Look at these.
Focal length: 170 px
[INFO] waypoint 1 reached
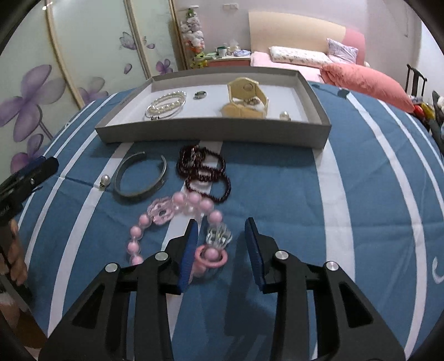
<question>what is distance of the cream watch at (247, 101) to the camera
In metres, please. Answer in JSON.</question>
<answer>{"result_m": 0.240}</answer>
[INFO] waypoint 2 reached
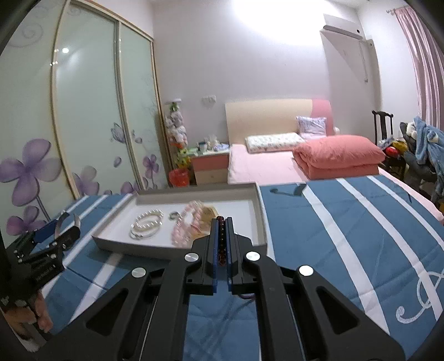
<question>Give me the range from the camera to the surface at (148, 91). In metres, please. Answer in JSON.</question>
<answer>{"result_m": 1.808}</answer>
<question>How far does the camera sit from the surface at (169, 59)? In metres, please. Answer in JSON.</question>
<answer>{"result_m": 1.870}</answer>
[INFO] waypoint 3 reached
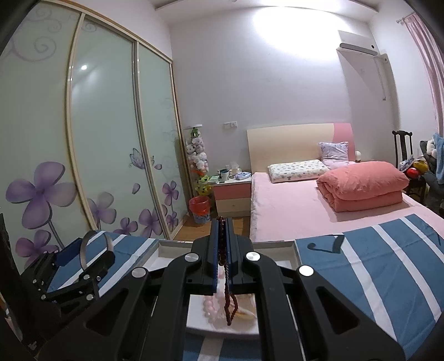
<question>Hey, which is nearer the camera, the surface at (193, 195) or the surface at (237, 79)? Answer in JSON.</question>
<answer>{"result": "surface at (237, 79)"}</answer>
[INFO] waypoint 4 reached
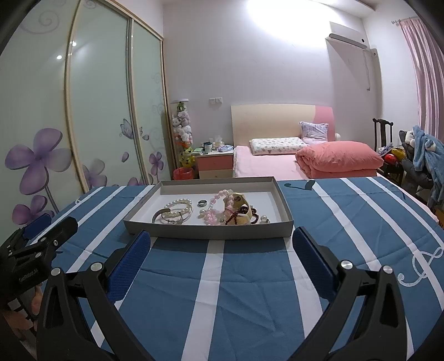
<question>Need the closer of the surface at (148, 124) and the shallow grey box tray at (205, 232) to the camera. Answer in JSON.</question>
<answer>{"result": "shallow grey box tray at (205, 232)"}</answer>
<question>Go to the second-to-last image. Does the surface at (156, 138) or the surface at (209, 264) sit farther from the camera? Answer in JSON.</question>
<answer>{"result": "surface at (156, 138)"}</answer>
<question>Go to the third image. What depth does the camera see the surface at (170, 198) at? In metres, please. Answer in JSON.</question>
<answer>{"result_m": 1.895}</answer>
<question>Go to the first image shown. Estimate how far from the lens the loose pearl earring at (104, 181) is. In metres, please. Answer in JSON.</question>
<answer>{"result_m": 0.171}</answer>
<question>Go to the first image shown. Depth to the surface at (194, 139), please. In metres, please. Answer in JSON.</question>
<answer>{"result_m": 0.197}</answer>
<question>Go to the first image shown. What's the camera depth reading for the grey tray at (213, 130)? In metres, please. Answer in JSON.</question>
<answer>{"result_m": 0.181}</answer>
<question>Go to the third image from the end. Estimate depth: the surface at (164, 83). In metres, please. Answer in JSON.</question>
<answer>{"result_m": 2.011}</answer>
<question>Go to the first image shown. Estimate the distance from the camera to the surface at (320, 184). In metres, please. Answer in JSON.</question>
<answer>{"result_m": 0.143}</answer>
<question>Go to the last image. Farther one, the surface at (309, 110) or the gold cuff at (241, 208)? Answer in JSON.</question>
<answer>{"result": "surface at (309, 110)"}</answer>
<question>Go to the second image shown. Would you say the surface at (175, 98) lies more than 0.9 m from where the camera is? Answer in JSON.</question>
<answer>{"result": true}</answer>
